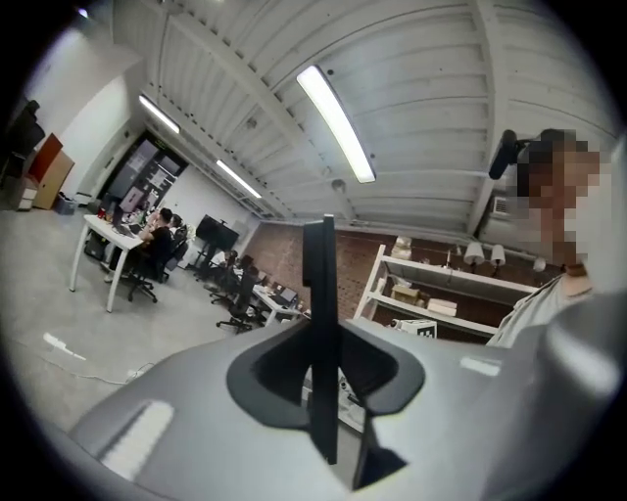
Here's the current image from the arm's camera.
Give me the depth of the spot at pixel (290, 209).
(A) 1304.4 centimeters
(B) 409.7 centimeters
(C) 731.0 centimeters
(B) 409.7 centimeters
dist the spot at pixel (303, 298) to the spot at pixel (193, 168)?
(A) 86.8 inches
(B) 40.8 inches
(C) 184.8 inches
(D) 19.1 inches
(C) 184.8 inches
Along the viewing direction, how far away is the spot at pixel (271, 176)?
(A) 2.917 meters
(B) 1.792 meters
(A) 2.917 meters
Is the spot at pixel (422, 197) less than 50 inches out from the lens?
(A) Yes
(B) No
(B) No
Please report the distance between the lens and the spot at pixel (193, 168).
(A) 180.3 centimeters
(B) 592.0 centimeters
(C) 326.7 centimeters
(C) 326.7 centimeters
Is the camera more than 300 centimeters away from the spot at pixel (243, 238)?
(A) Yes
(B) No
(A) Yes
